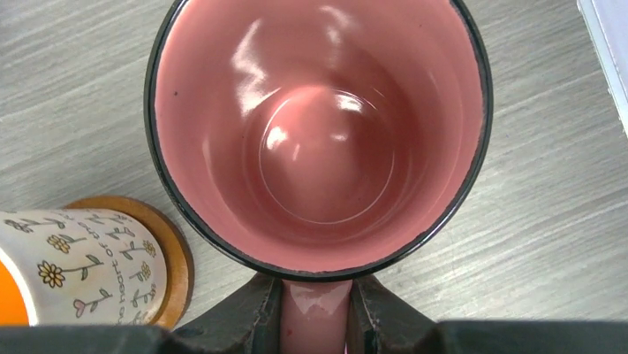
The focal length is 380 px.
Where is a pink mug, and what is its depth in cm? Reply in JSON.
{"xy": [320, 99], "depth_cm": 14.2}
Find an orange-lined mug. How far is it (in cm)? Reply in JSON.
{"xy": [57, 265], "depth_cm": 15.3}
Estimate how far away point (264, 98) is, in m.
0.135
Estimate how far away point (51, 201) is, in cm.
26.0
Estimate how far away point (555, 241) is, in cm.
26.0
